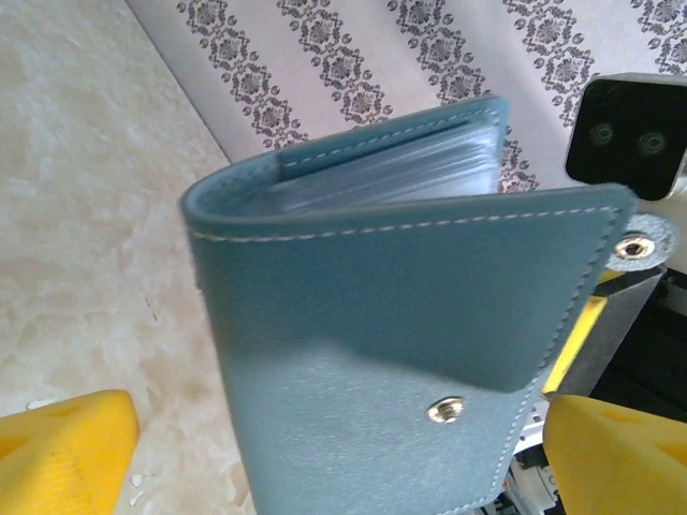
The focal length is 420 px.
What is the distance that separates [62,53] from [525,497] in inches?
57.51

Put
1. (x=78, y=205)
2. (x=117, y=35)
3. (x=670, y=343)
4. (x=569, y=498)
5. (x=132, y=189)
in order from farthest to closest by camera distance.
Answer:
(x=117, y=35), (x=132, y=189), (x=78, y=205), (x=670, y=343), (x=569, y=498)

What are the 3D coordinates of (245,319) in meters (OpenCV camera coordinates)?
(-0.014, 0.009, 0.064)

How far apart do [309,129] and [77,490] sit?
641mm

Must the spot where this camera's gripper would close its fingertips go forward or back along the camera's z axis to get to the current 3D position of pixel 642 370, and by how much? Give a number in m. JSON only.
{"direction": "forward", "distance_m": 0.061}

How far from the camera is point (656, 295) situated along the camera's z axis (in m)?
0.156

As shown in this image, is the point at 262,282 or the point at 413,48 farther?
the point at 413,48

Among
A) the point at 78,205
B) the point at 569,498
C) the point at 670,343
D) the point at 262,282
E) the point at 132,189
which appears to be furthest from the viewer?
the point at 132,189

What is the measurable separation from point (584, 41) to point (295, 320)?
690 mm

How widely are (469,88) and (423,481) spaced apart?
2.040 feet

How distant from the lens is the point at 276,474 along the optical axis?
9.2 centimetres

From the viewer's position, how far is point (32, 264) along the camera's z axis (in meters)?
0.262

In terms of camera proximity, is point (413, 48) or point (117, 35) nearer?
point (117, 35)

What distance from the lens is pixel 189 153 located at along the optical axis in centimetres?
52.3

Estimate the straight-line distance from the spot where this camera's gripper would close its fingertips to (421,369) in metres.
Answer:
0.027

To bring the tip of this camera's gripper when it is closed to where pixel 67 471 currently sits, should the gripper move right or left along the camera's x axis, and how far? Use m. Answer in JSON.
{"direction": "left", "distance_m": 0.047}

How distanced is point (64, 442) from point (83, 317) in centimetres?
23.7

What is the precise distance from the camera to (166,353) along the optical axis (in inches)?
12.77

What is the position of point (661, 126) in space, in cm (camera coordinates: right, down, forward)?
(11.5, -4.8, 14.8)

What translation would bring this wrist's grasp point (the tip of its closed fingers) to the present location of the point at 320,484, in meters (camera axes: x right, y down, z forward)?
(-0.004, 0.017, 0.003)

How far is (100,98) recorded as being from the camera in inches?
16.30

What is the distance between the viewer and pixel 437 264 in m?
0.063

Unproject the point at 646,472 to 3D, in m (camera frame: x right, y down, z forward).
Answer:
(0.048, 0.033, 0.065)

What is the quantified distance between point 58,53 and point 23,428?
439 millimetres

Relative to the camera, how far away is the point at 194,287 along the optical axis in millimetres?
398

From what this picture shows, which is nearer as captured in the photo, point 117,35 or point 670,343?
point 670,343

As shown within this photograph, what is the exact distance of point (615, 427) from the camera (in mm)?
74
